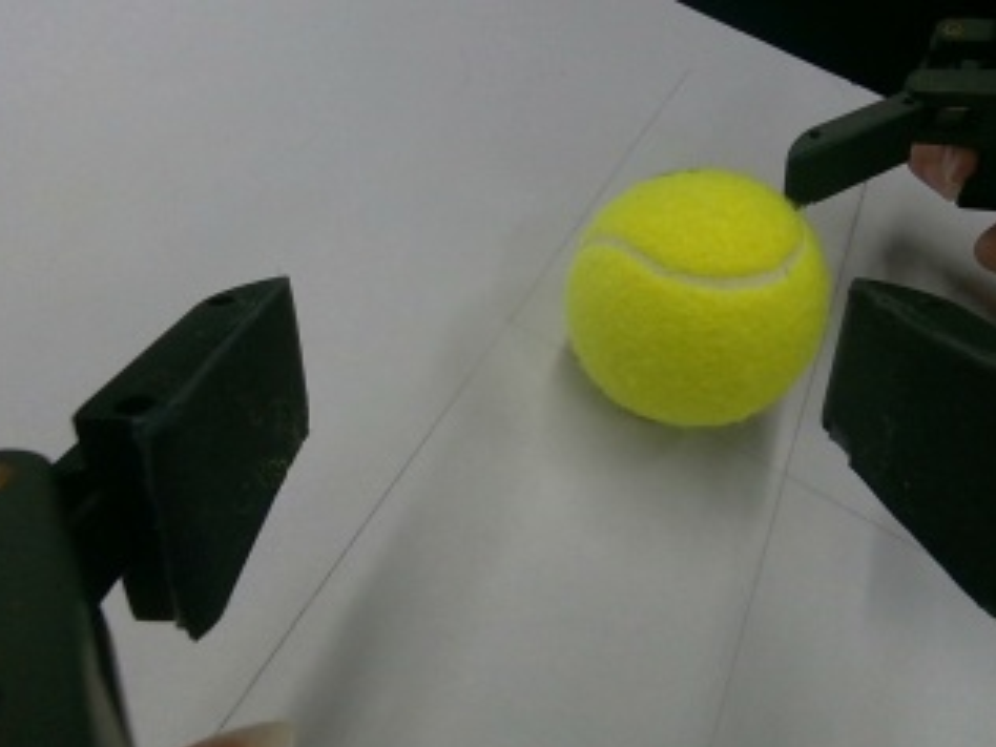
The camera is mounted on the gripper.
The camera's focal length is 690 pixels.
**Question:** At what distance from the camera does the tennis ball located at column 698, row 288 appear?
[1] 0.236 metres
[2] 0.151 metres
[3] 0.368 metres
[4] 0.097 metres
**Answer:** [2] 0.151 metres

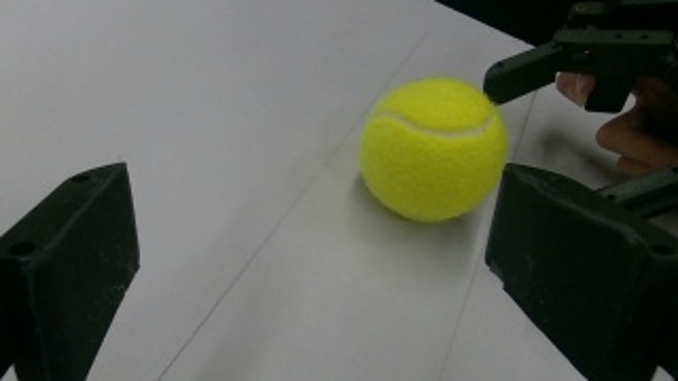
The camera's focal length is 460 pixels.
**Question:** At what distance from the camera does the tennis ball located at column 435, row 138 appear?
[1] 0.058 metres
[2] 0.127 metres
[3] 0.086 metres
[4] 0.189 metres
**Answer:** [4] 0.189 metres

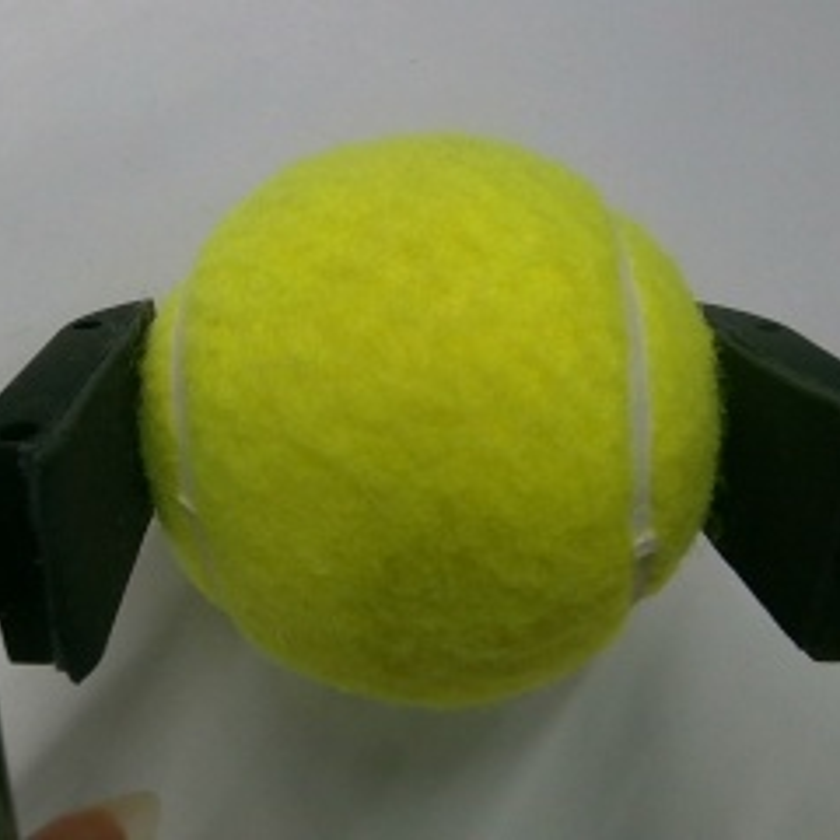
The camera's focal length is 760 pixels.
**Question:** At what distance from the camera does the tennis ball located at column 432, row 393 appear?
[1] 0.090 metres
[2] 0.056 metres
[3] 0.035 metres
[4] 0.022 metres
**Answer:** [2] 0.056 metres

